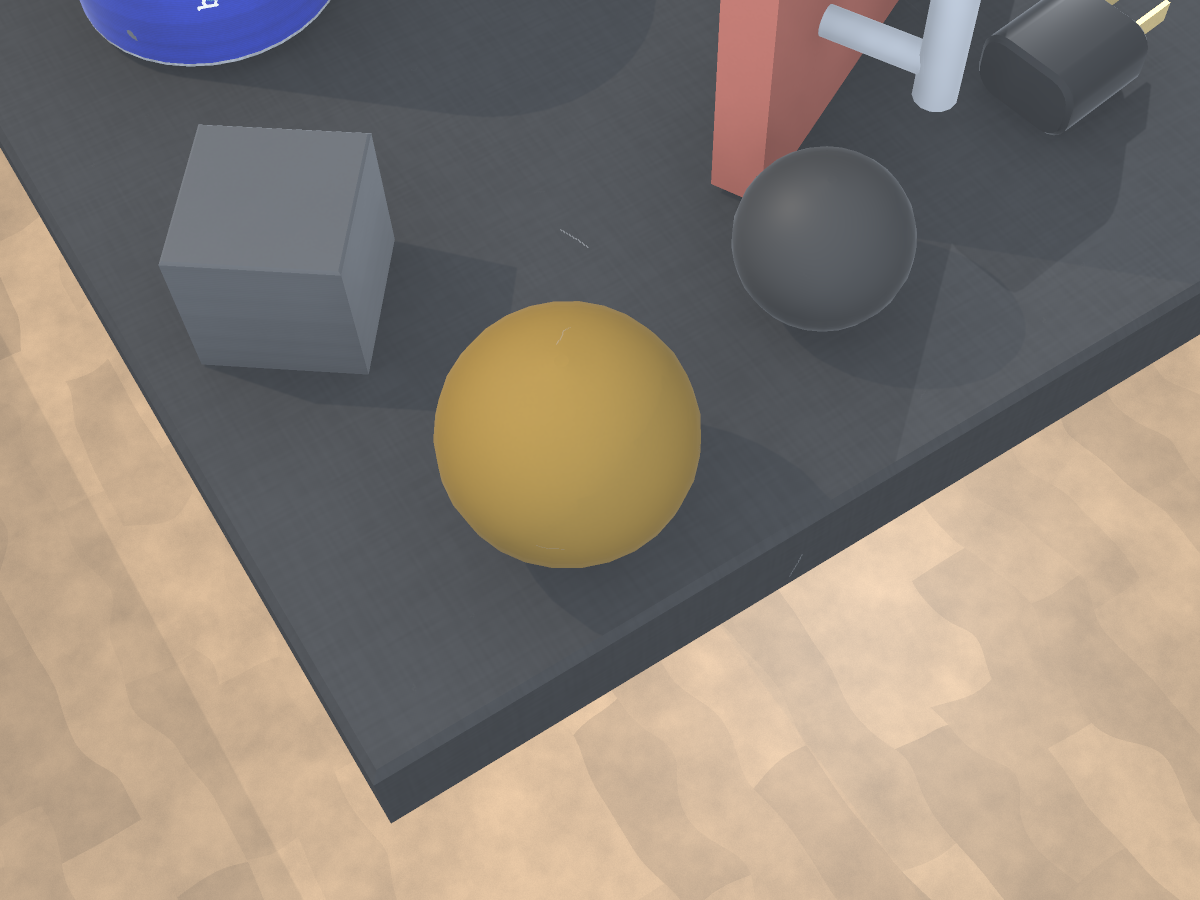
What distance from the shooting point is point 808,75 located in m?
0.390

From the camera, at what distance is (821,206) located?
0.353m

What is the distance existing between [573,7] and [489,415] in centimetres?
17.3

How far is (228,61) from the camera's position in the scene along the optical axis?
43.1cm

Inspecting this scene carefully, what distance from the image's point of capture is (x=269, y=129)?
370mm

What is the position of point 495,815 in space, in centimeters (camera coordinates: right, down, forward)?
(-8.1, 28.4, 124.5)

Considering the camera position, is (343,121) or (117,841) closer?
(343,121)

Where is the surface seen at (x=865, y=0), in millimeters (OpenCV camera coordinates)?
(68, -114, 407)

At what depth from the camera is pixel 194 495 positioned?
1397 millimetres

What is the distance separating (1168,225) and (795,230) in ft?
0.358

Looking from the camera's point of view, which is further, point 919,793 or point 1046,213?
point 919,793

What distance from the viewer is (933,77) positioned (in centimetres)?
37.1

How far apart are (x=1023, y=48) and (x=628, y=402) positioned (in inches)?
6.41

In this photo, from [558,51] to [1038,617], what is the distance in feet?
3.242

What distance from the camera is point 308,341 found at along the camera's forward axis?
0.373 metres

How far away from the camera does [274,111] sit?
427mm

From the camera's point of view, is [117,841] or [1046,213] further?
[117,841]
